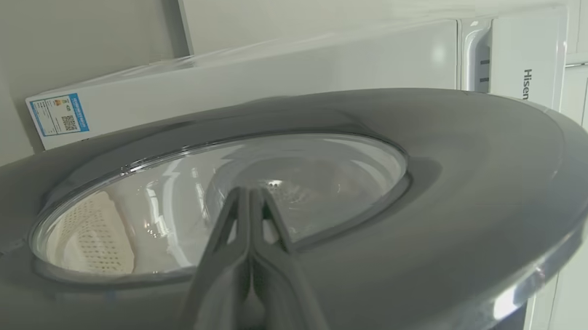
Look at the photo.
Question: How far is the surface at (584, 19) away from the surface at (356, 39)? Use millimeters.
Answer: 680 millimetres.

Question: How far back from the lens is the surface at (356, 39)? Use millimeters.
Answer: 452 millimetres.

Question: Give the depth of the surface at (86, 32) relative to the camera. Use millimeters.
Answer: 641 millimetres.

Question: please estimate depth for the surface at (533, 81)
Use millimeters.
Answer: 451 millimetres.

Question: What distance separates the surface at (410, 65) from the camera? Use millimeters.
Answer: 455 millimetres.

